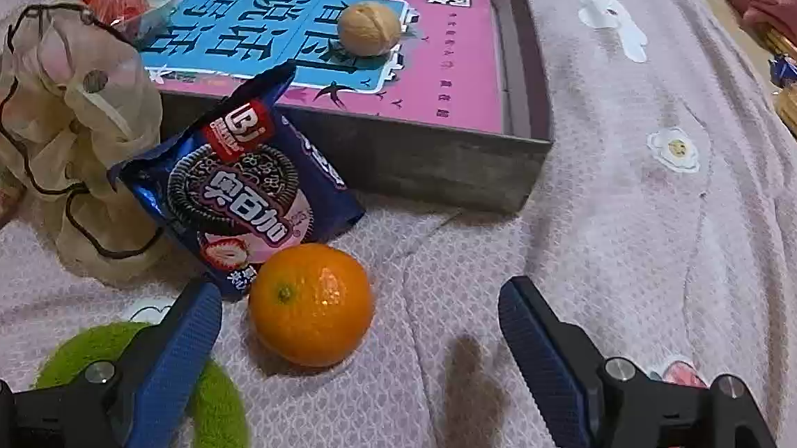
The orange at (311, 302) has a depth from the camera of 11.8 centimeters.
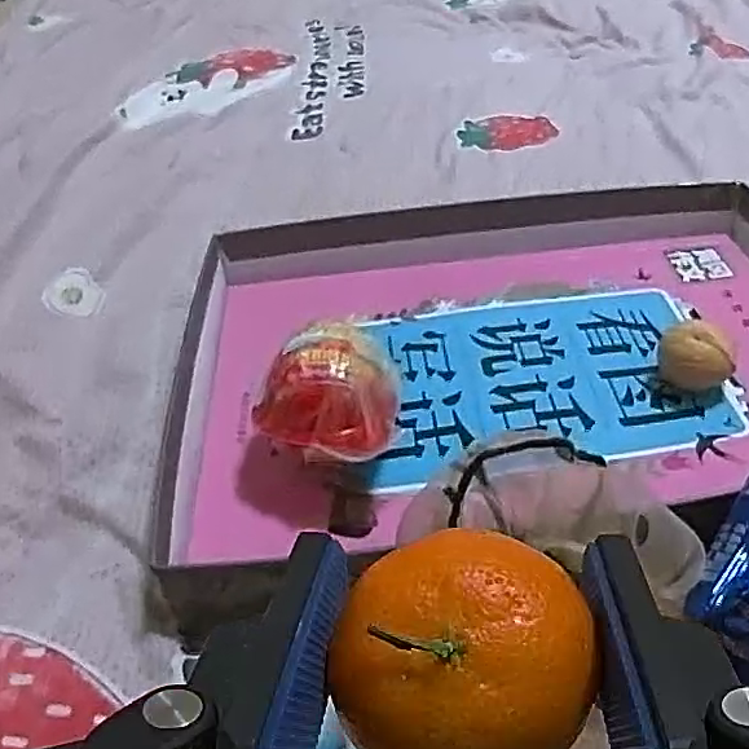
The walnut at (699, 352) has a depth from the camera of 32.4 centimeters.
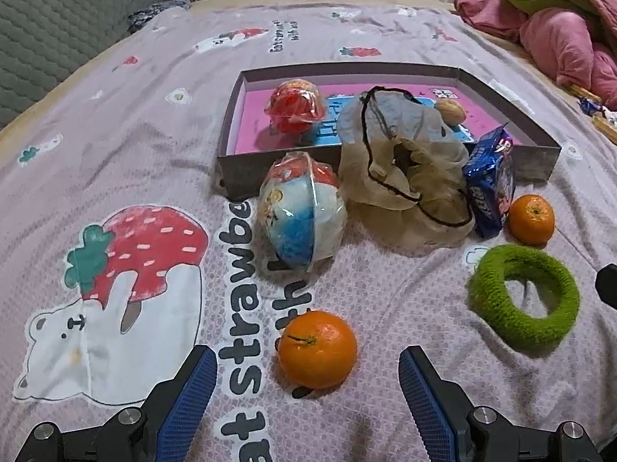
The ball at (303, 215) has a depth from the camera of 16.8 centimeters.
